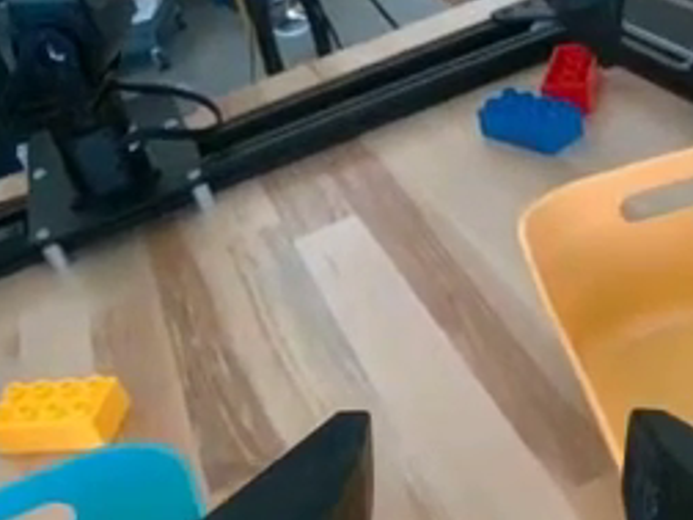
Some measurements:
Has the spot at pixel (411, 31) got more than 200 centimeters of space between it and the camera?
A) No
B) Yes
A
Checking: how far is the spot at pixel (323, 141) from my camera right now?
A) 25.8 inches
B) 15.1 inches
A
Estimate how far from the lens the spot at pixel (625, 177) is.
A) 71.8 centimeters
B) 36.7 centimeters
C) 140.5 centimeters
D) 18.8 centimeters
B
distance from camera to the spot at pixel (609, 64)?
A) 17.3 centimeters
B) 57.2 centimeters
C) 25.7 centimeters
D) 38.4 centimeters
B
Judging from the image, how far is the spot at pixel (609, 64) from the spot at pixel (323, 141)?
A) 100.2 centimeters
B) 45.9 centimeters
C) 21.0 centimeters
C
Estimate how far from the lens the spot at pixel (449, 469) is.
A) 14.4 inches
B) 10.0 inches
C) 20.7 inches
A
